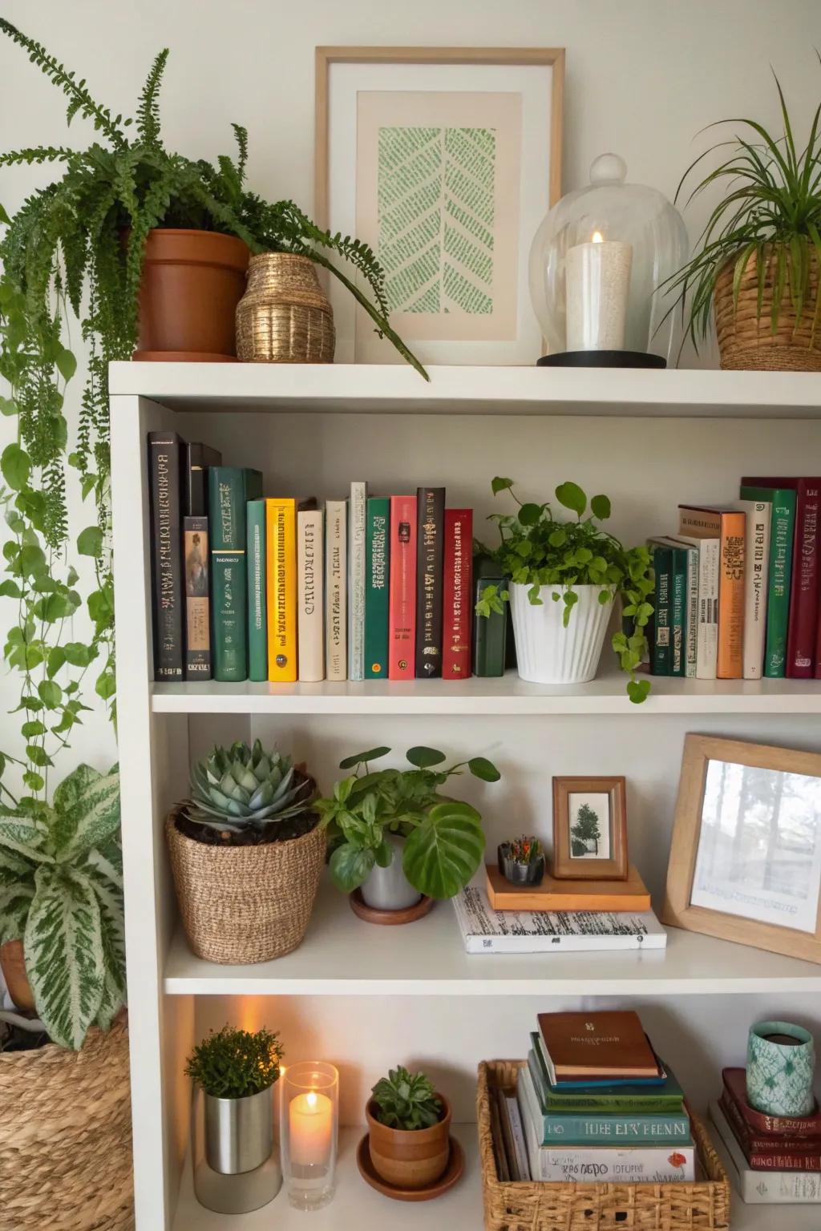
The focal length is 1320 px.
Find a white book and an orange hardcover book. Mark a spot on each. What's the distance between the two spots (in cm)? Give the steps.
White book: at (551, 927), depth ≈ 150.6 cm
Orange hardcover book: at (726, 576), depth ≈ 147.5 cm
Gap across the image ≈ 44.5 cm
Depth gap = 150.6 − 147.5 = 3.1 cm
Distance = √(gap across the image² + depth gap²) = √(44.5² + 3.1²) = 44.6 cm
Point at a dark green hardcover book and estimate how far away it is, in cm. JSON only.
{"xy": [230, 564], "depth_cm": 142.5}
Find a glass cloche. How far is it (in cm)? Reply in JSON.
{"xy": [608, 272], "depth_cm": 135.3}
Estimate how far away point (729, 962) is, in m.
1.482
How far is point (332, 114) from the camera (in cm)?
152.4
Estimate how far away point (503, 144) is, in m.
1.532
